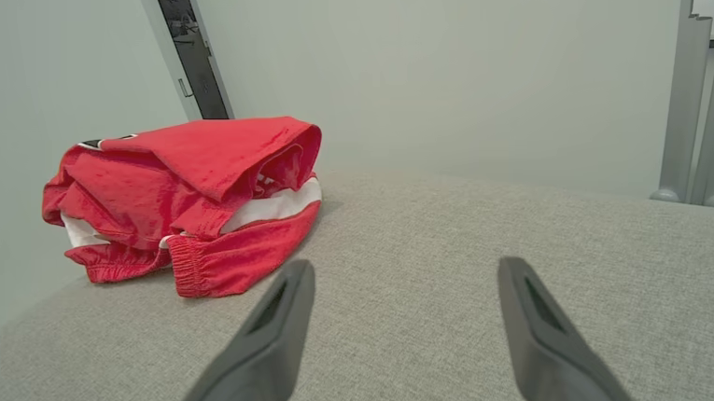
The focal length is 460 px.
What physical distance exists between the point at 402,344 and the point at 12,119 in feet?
2.49

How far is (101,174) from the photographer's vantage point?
1.378 feet

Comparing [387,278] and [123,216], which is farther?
[123,216]

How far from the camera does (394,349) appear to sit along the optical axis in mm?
267

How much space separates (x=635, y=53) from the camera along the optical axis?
58.0 cm

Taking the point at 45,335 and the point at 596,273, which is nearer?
the point at 596,273

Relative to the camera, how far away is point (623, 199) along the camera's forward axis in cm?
38.0

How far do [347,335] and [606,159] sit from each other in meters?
0.54

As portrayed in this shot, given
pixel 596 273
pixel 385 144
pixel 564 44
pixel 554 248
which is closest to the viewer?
pixel 596 273

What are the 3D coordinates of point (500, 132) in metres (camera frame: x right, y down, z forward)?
(0.235, -0.109, 0.747)

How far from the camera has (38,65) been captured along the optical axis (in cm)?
75.8

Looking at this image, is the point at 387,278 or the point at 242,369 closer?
the point at 242,369

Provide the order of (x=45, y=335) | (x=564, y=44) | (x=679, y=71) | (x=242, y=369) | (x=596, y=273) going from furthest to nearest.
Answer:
(x=564, y=44), (x=679, y=71), (x=45, y=335), (x=596, y=273), (x=242, y=369)

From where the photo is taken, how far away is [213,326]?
1.089 feet

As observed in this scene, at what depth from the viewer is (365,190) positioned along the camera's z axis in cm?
49.6

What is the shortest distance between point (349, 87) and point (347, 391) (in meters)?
0.74

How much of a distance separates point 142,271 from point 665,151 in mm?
646

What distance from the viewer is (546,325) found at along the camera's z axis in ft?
0.28

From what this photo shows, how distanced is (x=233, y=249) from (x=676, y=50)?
56.6cm

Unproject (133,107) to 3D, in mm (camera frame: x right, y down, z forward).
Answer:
(-397, -164, 863)

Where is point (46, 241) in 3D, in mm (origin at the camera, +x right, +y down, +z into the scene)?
(-515, 70, 792)

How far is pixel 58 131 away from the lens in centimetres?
78.8

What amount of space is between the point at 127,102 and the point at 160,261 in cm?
55.5
